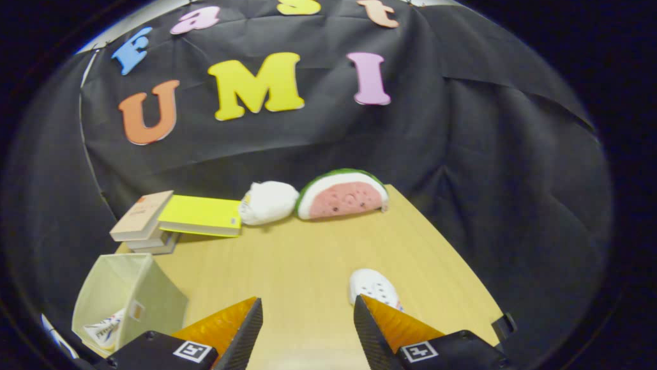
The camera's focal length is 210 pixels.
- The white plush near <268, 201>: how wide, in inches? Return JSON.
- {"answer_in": 7.0}
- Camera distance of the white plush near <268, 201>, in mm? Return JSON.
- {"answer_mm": 594}
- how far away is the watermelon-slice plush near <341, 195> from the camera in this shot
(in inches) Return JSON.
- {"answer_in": 24.1}
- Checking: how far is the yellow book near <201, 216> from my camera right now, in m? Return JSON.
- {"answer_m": 0.561}
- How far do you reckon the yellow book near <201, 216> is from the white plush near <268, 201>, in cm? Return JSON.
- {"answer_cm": 21.5}
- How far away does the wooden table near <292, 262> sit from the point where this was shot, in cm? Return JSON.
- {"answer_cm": 49.6}
